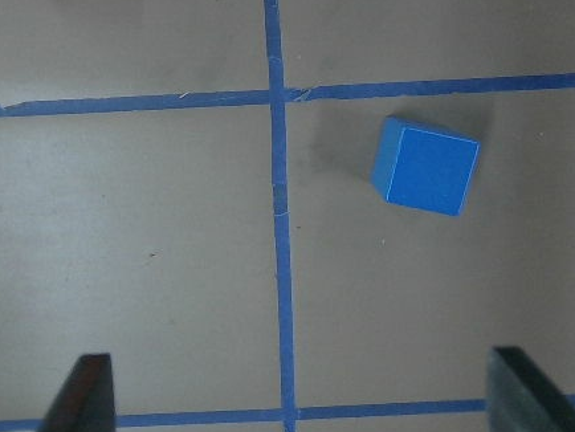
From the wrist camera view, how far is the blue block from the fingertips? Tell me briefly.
That's about 9.5 inches.
